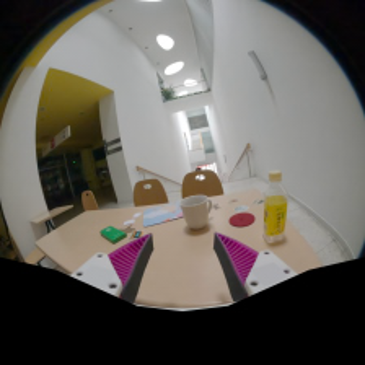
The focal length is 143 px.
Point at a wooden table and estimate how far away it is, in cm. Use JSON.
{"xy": [179, 261], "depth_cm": 30.8}
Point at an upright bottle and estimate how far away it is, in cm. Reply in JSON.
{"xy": [276, 212], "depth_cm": 26.1}
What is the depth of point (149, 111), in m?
4.875
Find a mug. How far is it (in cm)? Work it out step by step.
Position in the image: (196, 212)
Edges: (183, 212), (209, 212)
Size in the image = 209 − 183 = 26 px
Real size ≈ 8.3 cm
Distance = focal length × real size / size in the image = 143 × 8.3 / 26 = 45.7 cm
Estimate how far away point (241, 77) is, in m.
2.337
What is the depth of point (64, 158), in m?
5.167
